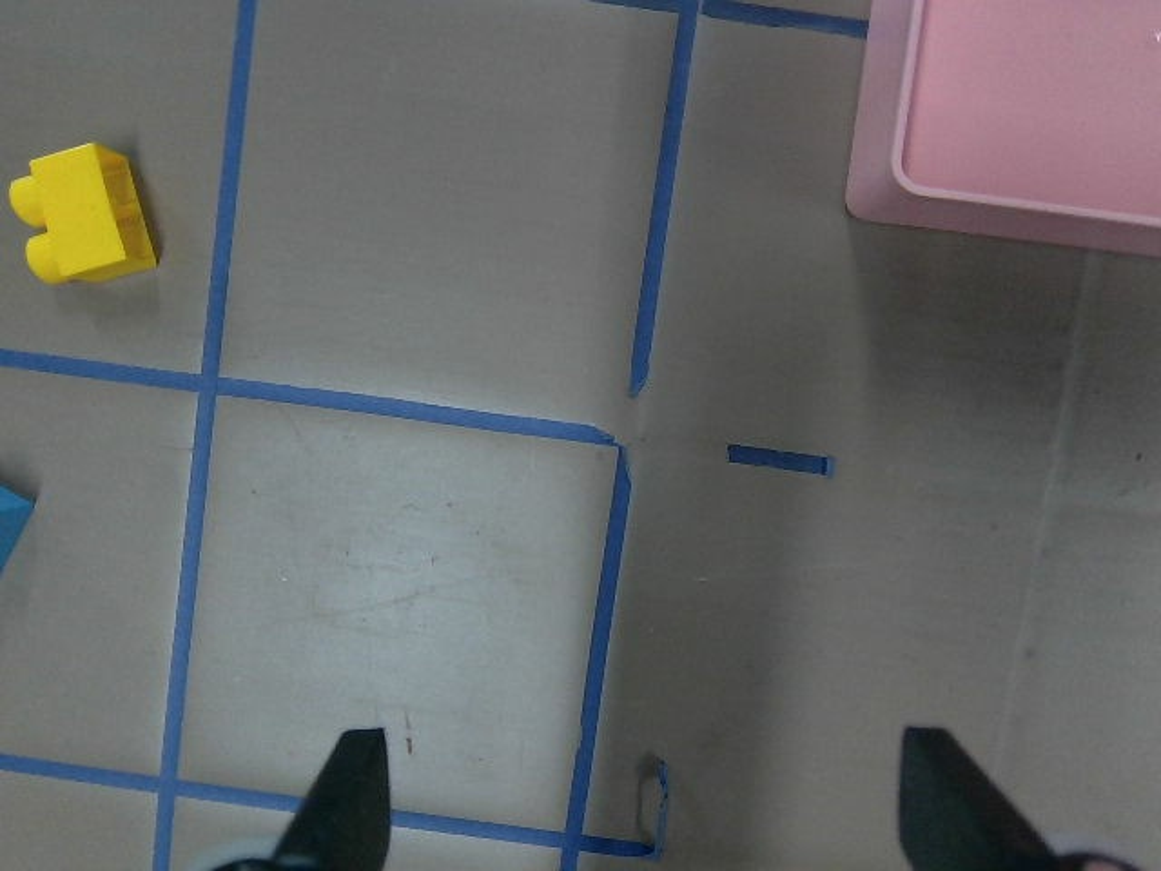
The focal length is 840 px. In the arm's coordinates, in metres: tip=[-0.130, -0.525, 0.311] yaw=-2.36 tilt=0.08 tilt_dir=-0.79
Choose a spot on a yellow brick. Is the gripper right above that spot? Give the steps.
Yellow brick: pixel (82, 216)
Going straight down, the gripper lands at: (612, 521)
Error right in the picture ≈ -0.276 m
Error up in the picture ≈ 0.171 m
Picture right, in the arm's axes = (cos(yaw), sin(yaw)) = (cos(-2.36), sin(-2.36)) = (-0.710, -0.704)
Picture up, in the arm's axes = (-sin(yaw), cos(yaw)) = (0.704, -0.710)
Move = error right · picture right + error up · picture up = -0.276 · (-0.710, -0.704) + 0.171 · (0.704, -0.710) = (0.316, 0.073) m
Goal = tip + move = (-0.130, -0.525) + (0.316, 0.073) = (0.186, -0.452) m
Length of the move = √(0.316² + 0.073²) = 0.324 m
Lined up (within 0.02 m)? 0.324 ≥ 0.02, so no
